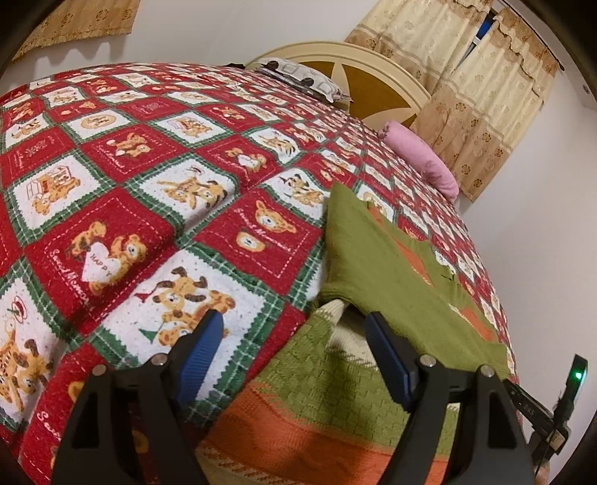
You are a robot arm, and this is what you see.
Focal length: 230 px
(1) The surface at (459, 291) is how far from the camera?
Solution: 310 mm
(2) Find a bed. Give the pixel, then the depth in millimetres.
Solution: (130, 194), 140 mm
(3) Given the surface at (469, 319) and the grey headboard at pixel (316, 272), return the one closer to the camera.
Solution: not in view
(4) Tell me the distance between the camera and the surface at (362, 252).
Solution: 190 mm
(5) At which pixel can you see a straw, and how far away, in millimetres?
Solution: no straw visible
